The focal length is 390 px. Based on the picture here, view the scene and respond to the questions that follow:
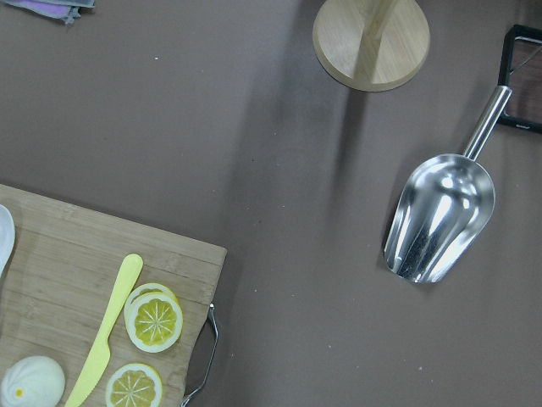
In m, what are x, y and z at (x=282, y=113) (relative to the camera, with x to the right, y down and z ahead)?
(0.013, -0.111, 0.490)

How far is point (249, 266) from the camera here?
453 mm

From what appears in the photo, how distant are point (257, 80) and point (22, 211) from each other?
1.040ft

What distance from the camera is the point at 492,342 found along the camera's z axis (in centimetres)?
43.9

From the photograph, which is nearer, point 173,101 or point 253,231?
point 253,231

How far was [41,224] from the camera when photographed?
17.45 inches

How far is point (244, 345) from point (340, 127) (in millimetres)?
282

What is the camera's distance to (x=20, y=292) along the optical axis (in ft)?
1.406

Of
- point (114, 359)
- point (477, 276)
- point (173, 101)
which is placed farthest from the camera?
point (173, 101)

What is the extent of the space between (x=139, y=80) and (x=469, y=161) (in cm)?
40.6

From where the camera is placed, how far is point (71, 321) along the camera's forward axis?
42.3 cm

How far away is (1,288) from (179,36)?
0.366 metres

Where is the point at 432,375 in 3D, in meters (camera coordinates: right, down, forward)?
(0.177, 0.191, 0.432)

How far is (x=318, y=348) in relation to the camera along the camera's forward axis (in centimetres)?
43.7

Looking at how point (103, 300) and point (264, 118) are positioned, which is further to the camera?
point (264, 118)

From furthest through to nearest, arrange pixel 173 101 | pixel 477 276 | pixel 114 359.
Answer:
1. pixel 173 101
2. pixel 477 276
3. pixel 114 359

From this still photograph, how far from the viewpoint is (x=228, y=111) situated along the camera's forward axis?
0.490m

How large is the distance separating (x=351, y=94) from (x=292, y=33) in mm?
113

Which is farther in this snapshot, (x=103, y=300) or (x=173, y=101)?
(x=173, y=101)

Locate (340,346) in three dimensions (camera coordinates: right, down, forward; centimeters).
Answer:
(7.6, 16.1, 43.7)

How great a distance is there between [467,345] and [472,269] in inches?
3.36

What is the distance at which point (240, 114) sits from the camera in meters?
0.489

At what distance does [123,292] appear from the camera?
42.2cm
